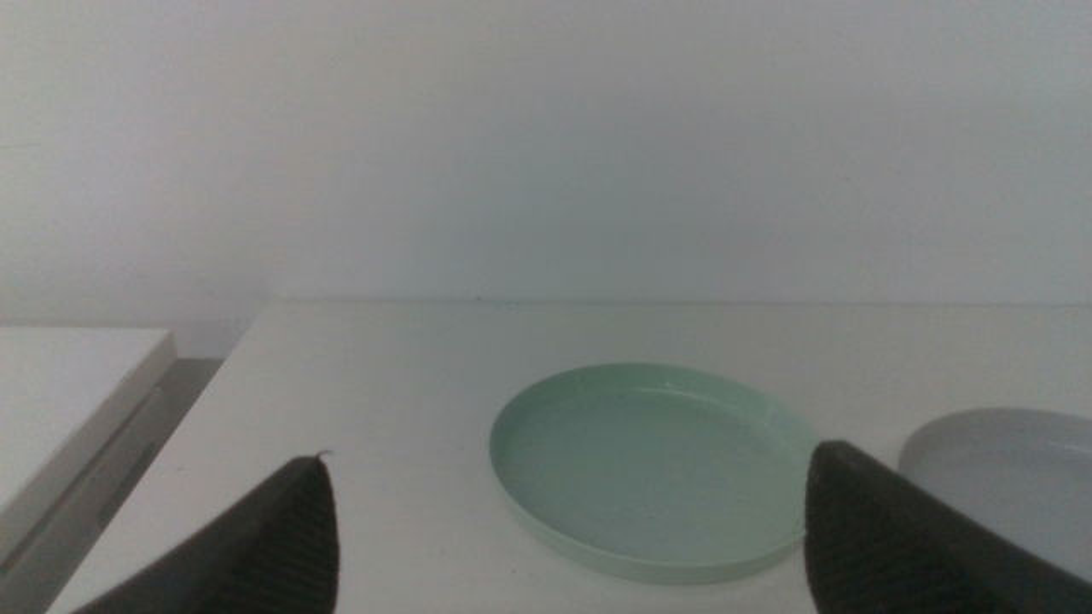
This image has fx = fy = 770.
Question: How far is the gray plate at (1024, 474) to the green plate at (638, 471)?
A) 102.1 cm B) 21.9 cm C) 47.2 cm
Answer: B)

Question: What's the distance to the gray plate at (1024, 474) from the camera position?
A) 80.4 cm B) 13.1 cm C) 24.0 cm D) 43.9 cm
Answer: D)

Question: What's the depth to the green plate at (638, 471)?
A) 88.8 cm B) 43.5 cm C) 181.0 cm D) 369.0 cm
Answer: B)

